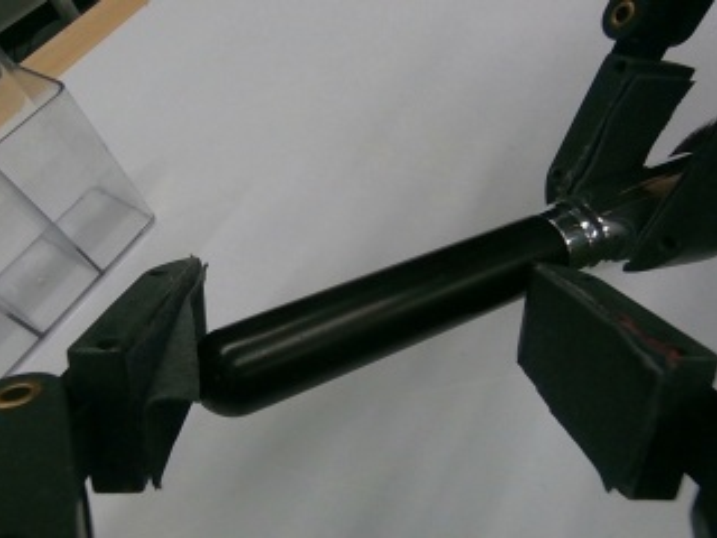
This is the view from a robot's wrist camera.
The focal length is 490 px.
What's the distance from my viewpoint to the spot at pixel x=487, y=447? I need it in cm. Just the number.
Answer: 18.2
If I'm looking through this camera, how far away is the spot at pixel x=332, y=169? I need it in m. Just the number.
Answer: 0.265
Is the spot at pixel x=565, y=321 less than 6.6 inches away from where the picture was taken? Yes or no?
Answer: yes
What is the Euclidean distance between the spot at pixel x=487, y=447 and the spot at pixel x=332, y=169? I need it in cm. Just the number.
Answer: 15.8
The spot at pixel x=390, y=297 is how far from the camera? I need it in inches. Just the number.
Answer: 3.3
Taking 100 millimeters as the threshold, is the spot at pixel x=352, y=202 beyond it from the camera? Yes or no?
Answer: yes
